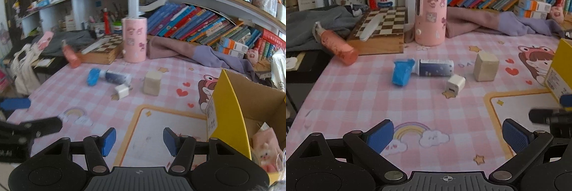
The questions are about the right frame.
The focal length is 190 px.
> To grasp the crumpled blue packet seen at (402, 72), what opening width is needed?
[A] 3.5 centimeters
[B] 0.8 centimeters
[C] 0.4 centimeters
[D] 1.7 centimeters
[A]
> What is the longest dimension of the crumpled blue packet seen at (402, 72)?
[A] 5.1 centimeters
[B] 2.7 centimeters
[A]
> Which is further into the scene, the pale wooden block seen at (485, 66) or the tall pink canister seen at (430, 14)?
[A] the pale wooden block
[B] the tall pink canister
[B]
